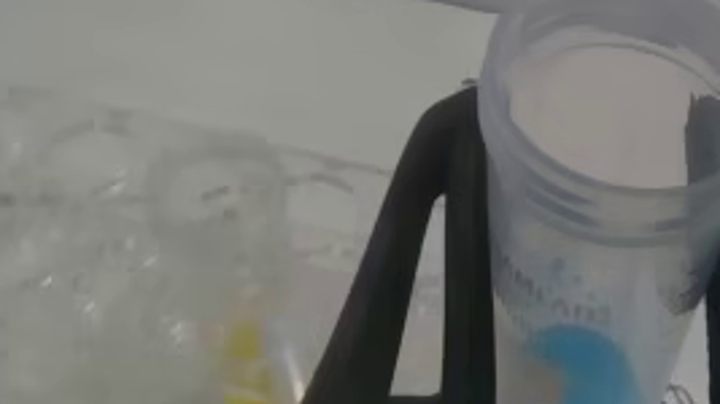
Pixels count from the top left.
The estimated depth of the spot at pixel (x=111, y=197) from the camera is 13.3 inches.
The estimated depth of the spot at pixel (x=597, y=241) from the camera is 3.9 inches.
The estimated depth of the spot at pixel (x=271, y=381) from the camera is 10.2 inches.
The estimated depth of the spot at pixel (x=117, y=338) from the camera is 12.4 inches.
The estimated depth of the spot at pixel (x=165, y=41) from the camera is 17.6 inches.
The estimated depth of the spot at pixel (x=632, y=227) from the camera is 3.8 inches.
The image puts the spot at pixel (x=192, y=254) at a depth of 11.9 inches.
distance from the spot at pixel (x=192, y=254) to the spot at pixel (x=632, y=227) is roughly 8.8 inches
